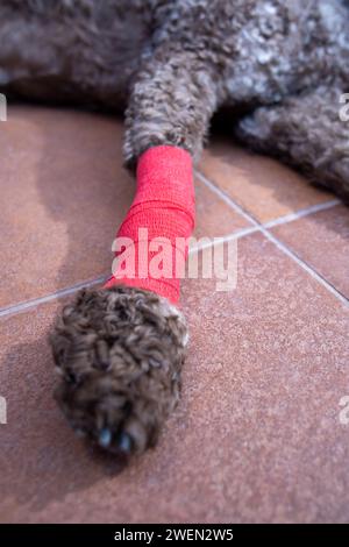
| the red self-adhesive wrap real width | 4 centimetres |
